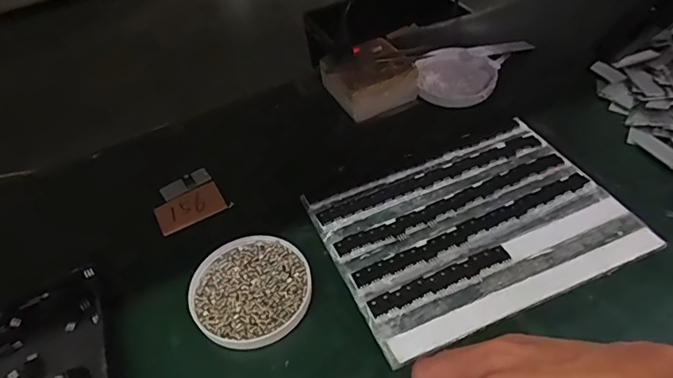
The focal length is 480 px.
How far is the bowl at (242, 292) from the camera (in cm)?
39.4
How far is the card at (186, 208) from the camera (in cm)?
47.8
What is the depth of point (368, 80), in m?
0.541
